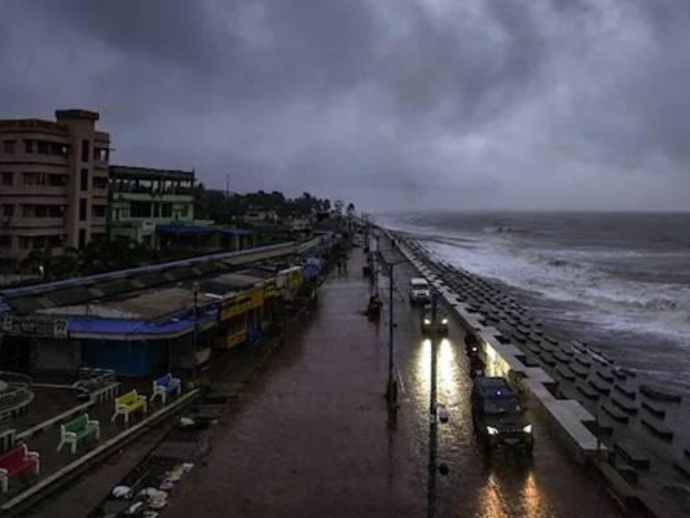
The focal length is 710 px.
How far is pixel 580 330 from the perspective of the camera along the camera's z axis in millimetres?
43795

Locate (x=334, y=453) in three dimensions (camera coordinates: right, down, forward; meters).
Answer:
(-0.26, 5.18, 18.82)

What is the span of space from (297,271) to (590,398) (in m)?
19.4

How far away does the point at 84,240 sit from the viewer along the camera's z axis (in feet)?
159

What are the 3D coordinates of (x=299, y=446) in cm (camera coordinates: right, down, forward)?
(-123, 512, 1945)

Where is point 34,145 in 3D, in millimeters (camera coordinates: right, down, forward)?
(-19129, -6996, 44994)

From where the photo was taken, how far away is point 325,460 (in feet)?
60.2

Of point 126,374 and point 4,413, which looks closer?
point 4,413

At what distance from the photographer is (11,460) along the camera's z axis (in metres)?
15.6

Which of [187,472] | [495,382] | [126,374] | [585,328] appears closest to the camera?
[187,472]

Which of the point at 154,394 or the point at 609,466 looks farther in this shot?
the point at 154,394

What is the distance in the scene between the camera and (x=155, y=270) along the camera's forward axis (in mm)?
35921

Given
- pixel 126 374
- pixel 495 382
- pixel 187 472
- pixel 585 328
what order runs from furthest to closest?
pixel 585 328
pixel 126 374
pixel 495 382
pixel 187 472

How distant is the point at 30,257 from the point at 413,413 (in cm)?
3003

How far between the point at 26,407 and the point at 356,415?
957cm

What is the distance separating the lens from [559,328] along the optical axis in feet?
147

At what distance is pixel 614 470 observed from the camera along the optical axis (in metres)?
17.5

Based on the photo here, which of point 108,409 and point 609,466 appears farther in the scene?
point 108,409

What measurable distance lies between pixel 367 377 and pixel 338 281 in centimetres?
3578

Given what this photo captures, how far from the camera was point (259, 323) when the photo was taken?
35610 mm

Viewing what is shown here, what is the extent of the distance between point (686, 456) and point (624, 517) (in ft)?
25.3

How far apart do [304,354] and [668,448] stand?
1550cm

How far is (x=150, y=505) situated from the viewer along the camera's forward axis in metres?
15.5
